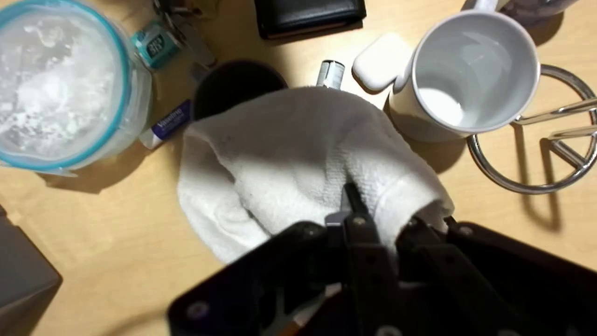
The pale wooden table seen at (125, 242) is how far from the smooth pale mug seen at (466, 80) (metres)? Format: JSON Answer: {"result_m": 0.398}
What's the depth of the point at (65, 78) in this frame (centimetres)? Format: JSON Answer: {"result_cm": 32.2}
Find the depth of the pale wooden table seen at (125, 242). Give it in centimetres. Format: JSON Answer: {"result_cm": 38.7}
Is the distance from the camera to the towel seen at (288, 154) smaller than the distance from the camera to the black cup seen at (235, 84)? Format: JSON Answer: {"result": true}
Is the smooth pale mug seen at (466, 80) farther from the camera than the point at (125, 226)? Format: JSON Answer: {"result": false}
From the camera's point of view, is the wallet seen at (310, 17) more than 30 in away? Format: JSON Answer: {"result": false}
